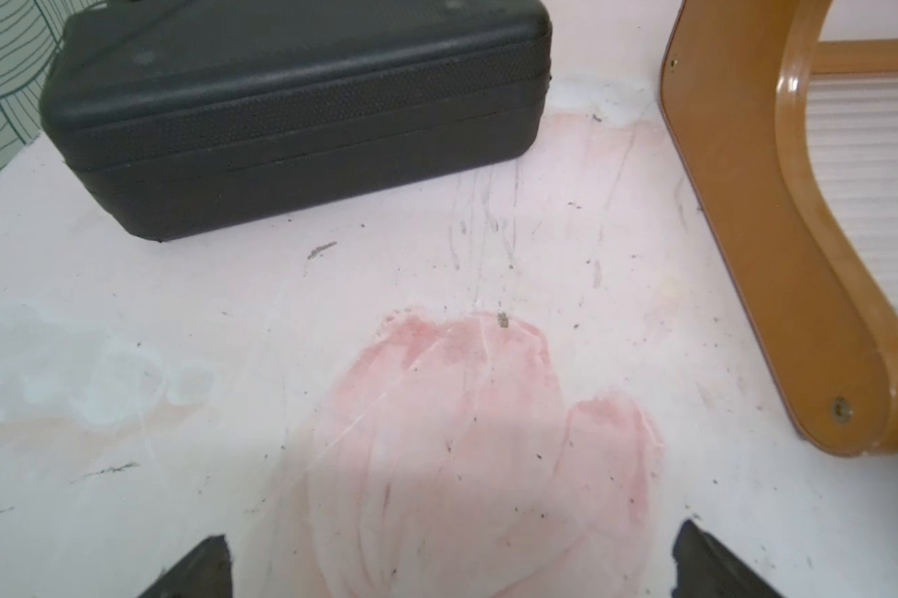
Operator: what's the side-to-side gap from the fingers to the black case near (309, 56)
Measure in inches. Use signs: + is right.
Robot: -2
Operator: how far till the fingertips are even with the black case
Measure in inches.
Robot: 5
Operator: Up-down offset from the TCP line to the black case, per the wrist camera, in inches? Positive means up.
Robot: 3
